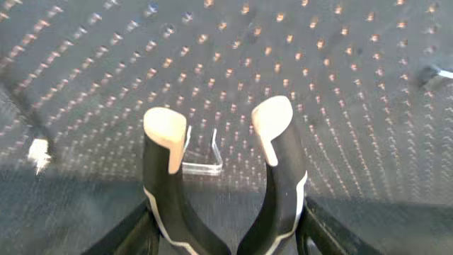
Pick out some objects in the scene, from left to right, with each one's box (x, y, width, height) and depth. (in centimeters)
1. white plastic piece: [28, 139, 24, 35]; 27.4 cm
2. white plastic piece: [144, 107, 43, 67]; 7.3 cm
3. silver metal piece: [182, 125, 41, 51]; 30.6 cm
4. white plastic piece: [252, 96, 41, 70]; 7.1 cm

